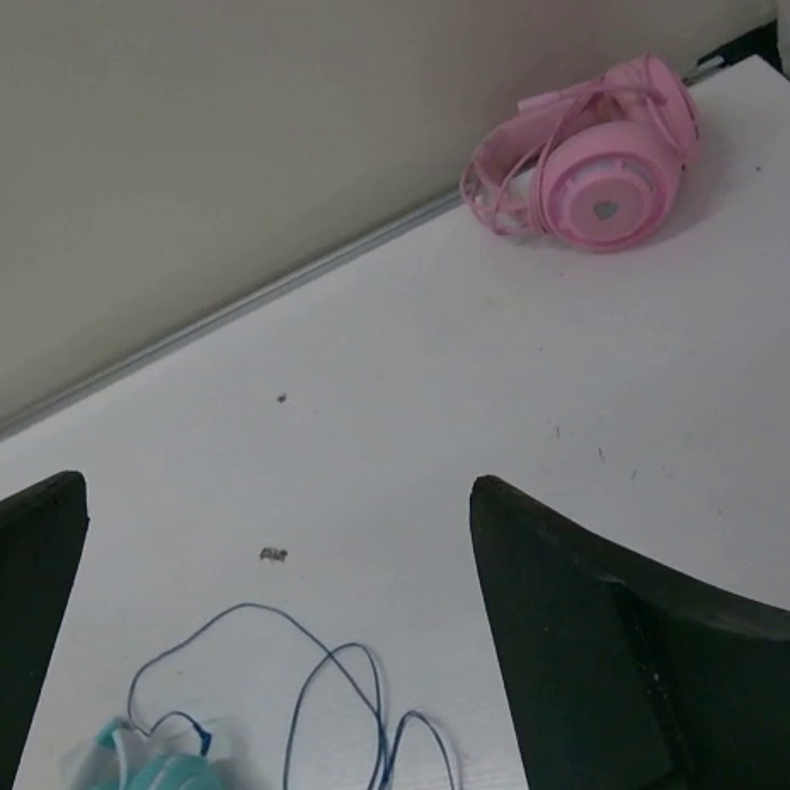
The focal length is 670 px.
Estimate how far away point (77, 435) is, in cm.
84.0
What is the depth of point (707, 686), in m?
0.062
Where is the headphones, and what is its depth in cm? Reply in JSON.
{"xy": [610, 140], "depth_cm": 51.2}
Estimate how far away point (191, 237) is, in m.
0.746
